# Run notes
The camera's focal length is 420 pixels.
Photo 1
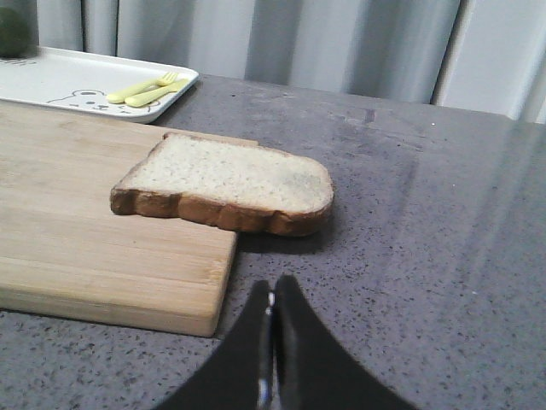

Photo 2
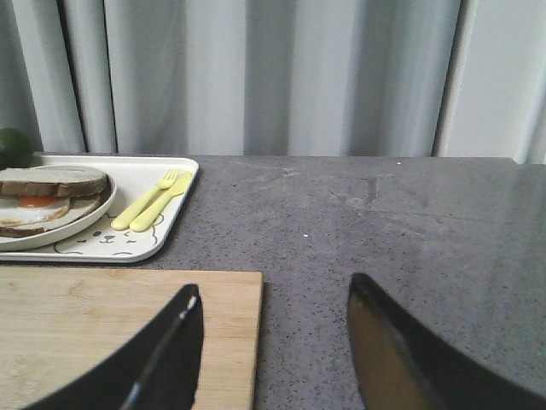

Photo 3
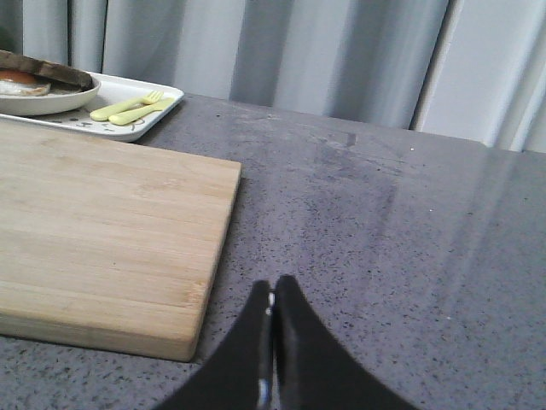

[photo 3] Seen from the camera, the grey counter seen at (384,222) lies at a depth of 38.2 centimeters.
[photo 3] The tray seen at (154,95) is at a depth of 61.1 centimeters.
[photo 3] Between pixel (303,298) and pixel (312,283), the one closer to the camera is pixel (303,298).
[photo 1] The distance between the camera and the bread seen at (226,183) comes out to 28.0 centimeters.
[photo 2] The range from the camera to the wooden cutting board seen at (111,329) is 34.7 centimeters.
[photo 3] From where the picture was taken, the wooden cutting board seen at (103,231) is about 26.2 centimeters away.
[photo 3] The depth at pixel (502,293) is 30.6 centimeters.
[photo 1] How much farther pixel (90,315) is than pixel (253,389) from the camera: 13.3 centimeters.
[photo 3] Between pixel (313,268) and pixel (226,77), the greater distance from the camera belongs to pixel (226,77).
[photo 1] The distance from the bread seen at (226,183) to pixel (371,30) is 52.0 centimeters.
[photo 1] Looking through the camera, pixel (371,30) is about 68.7 centimeters away.
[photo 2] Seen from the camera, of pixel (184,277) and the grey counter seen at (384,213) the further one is the grey counter seen at (384,213).
